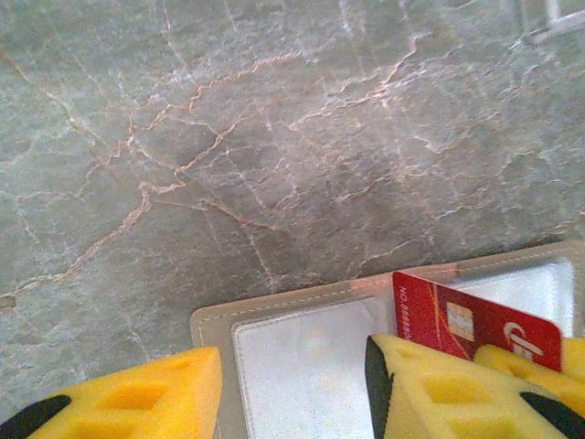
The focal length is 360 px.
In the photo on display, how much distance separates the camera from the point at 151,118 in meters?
0.11

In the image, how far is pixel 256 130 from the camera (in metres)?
0.12

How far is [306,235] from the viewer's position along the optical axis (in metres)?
0.13

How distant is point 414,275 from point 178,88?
0.11 m

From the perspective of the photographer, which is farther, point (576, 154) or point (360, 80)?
point (576, 154)

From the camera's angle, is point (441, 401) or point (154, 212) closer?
point (441, 401)

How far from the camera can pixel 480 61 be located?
5.20 inches

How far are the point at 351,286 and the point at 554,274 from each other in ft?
0.30

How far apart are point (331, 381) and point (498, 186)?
0.10 meters

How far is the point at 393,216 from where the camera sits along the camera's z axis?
0.14 metres

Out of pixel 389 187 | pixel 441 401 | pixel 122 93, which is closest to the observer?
pixel 441 401

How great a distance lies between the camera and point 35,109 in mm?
108

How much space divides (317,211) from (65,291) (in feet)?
0.29

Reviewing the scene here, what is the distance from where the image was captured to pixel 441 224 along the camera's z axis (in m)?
0.14

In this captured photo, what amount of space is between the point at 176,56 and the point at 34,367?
11.3 centimetres

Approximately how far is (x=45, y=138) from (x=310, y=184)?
85mm

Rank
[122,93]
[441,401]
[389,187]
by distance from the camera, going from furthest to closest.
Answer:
[389,187] > [122,93] > [441,401]

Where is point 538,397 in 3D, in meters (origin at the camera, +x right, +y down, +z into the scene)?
(0.043, 0.030, 0.061)

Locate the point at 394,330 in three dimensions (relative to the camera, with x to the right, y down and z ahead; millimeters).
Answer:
(42, 44, 142)

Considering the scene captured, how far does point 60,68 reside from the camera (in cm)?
10.8

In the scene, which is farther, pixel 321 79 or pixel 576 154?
pixel 576 154

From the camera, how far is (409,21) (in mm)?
125

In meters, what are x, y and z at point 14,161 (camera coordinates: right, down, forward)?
(-0.084, -0.018, 0.109)
